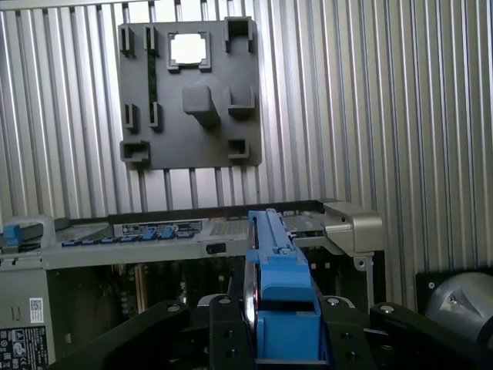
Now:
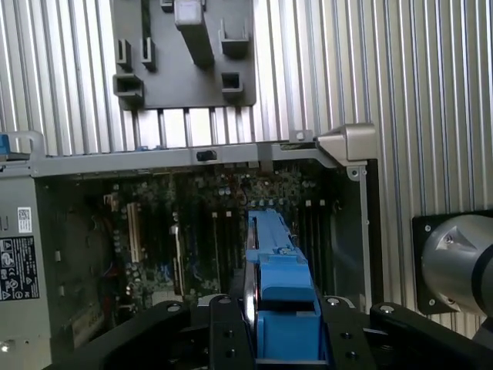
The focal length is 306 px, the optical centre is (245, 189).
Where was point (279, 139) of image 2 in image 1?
[284, 200]
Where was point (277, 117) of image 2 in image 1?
[282, 177]
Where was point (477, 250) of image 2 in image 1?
[480, 317]
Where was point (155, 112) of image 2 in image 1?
[161, 171]
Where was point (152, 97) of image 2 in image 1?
[159, 158]
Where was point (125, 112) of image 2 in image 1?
[131, 172]
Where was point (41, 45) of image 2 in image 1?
[48, 106]
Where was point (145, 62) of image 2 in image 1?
[151, 126]
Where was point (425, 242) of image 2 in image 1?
[429, 299]
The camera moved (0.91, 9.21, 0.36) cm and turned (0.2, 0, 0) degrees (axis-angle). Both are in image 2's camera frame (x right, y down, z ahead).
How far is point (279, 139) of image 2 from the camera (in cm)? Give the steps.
Same point in image 1: (284, 200)
Lens distortion: small
With the camera's turn undone = (284, 200) rotated by (-0.2, 0, 0) degrees = (284, 201)
Shift in y = 201 - 139 = 62 px
Pixels from centre = 201 - 189 = 12 px
Depth = (focal length × move down - pixels from centre × move ahead) / shift = (306 × 9.21 - 12 × 0.36) / 62 = (2818.26 - 4.32) / 62 = 2813.94 / 62 = 45.4 cm
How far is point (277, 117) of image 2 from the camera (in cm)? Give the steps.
Same point in image 1: (282, 177)
Lens distortion: small
With the camera's turn undone = (282, 177) rotated by (-0.2, 0, 0) degrees = (282, 178)
Shift in y = 178 - 117 = 61 px
Pixels from centre = 178 - 189 = -11 px
Depth = (focal length × move down - pixels from centre × move ahead) / shift = (306 × 9.21 - (-11) × 0.36) / 61 = (2818.26 - (-3.96)) / 61 = 2822.22 / 61 = 46.3 cm
